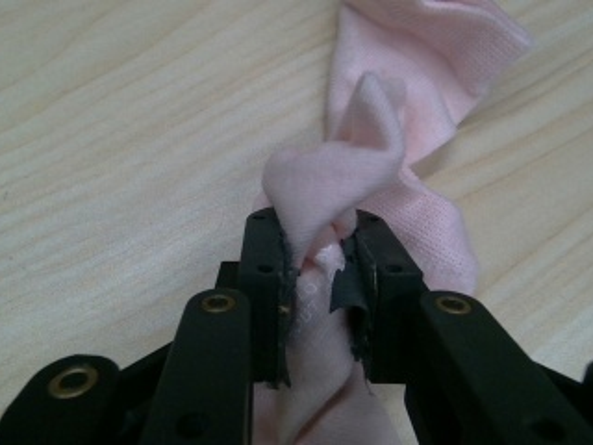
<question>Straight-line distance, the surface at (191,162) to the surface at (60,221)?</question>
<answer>4 centimeters</answer>
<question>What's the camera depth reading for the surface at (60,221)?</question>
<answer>11 centimeters</answer>
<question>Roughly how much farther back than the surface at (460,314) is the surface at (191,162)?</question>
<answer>5 centimeters</answer>
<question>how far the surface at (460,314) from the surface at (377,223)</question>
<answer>3 centimeters</answer>
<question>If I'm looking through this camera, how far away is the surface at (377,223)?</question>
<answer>9 centimeters</answer>
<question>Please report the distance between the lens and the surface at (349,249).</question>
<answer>9 centimeters</answer>
